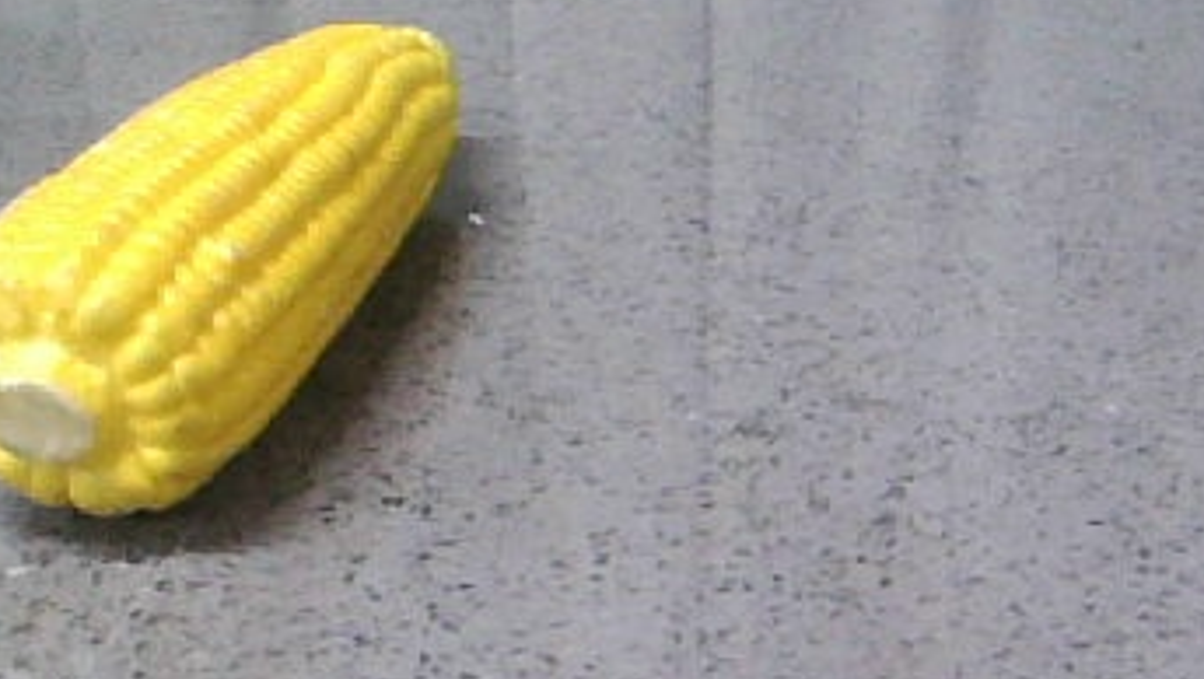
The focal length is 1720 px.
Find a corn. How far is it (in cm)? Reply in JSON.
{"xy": [131, 320], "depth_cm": 25.2}
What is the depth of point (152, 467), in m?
0.256
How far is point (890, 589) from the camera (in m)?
0.265
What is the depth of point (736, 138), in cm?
43.4
